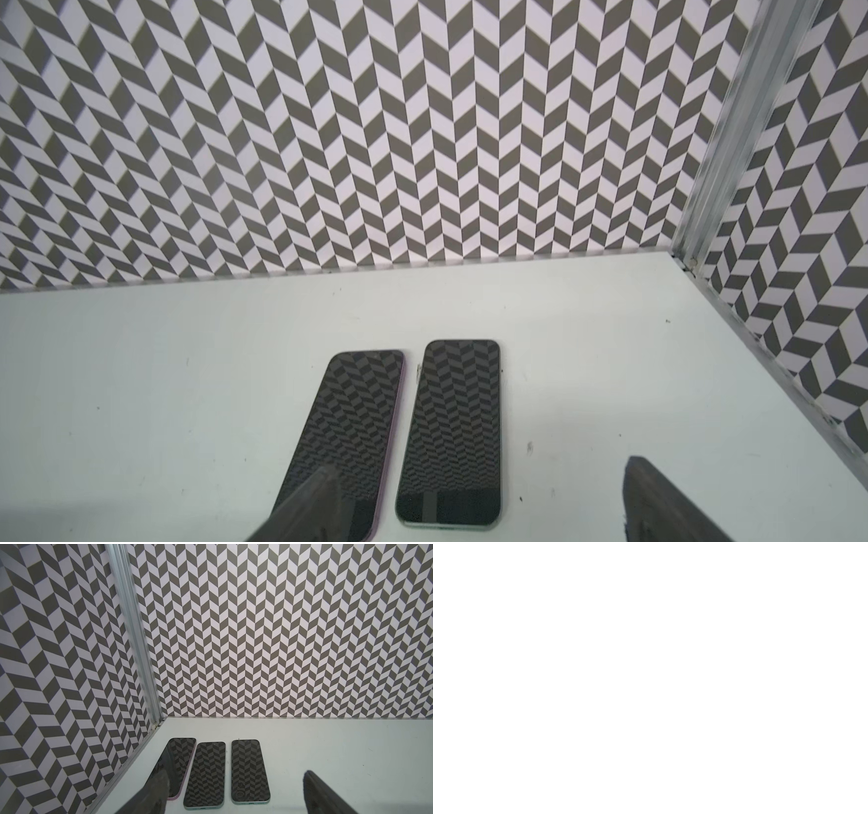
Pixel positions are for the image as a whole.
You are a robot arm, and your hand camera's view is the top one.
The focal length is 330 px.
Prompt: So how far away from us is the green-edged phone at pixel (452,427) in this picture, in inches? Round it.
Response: 10

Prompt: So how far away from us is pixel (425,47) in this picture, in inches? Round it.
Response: 13

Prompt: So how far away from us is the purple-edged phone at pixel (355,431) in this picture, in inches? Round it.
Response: 10

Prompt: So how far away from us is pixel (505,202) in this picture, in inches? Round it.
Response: 16

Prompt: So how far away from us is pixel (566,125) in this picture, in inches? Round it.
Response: 14

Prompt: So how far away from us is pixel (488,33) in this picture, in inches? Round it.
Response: 13

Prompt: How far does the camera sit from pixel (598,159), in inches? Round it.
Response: 15

